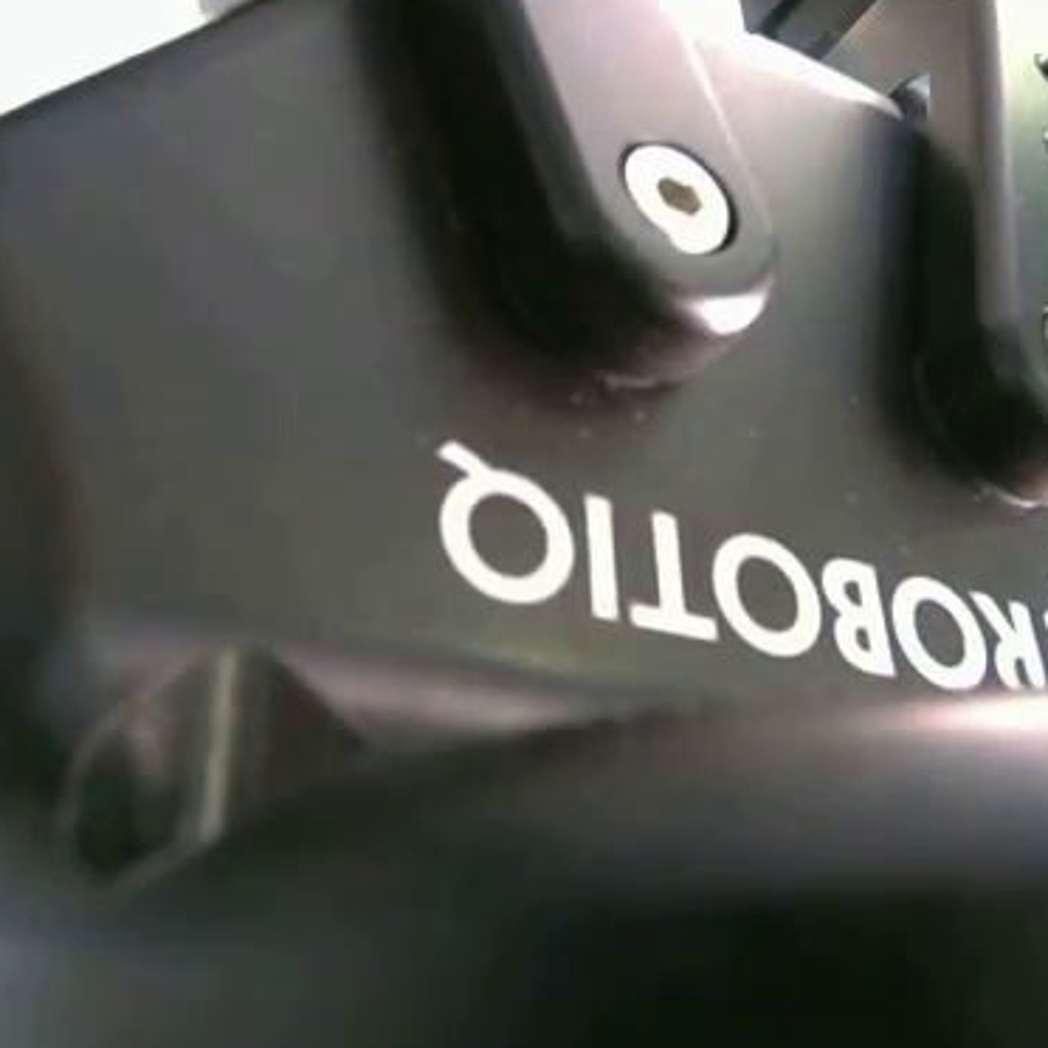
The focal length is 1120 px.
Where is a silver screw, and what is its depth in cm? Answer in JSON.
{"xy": [677, 192], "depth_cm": 8.4}
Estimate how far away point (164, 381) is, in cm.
6.8
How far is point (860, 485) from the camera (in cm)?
9.1
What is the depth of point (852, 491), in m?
0.090
